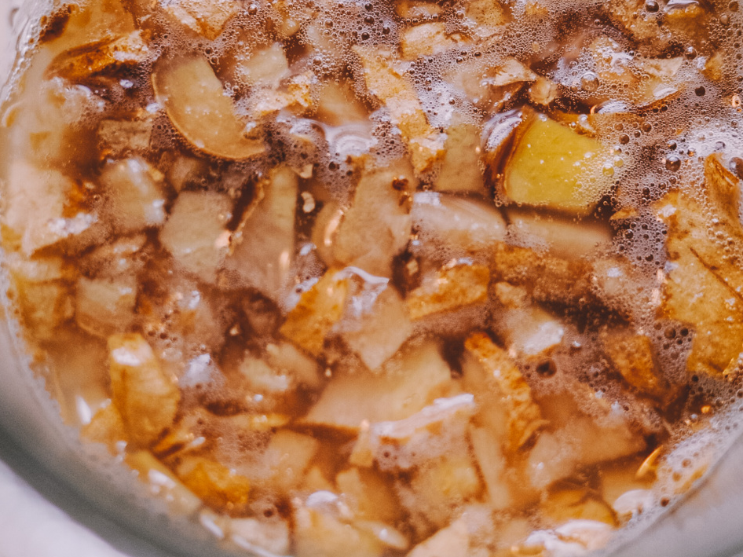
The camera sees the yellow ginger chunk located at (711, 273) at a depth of 12cm.
